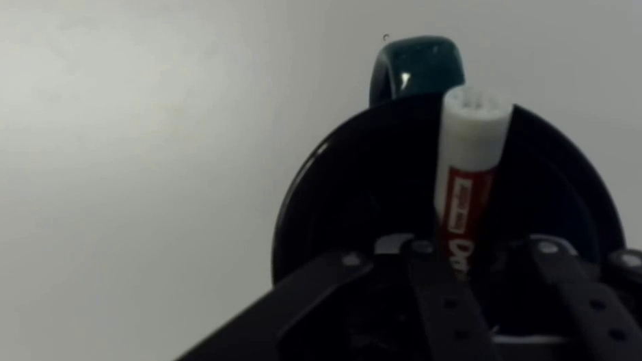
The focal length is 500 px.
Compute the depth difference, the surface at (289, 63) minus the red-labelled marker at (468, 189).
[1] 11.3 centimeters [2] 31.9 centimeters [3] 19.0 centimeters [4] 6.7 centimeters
[1] 11.3 centimeters
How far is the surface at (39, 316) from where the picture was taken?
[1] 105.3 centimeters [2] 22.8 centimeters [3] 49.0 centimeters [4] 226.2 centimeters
[2] 22.8 centimeters
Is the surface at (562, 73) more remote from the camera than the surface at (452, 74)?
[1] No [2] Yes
[2] Yes
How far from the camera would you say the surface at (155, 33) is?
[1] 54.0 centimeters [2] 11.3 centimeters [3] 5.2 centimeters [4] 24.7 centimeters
[4] 24.7 centimeters
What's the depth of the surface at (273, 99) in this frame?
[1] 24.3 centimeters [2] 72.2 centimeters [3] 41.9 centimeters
[1] 24.3 centimeters
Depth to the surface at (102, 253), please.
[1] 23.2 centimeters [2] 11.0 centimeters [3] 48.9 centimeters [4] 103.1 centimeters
[1] 23.2 centimeters
